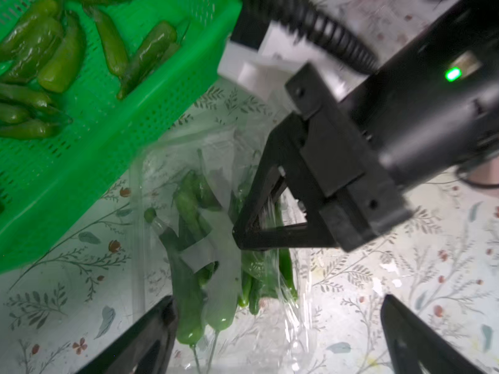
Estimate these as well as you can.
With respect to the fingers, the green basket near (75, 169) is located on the left.
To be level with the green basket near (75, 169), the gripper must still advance 64 mm.
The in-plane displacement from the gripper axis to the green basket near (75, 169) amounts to 131 mm left and 36 mm up.
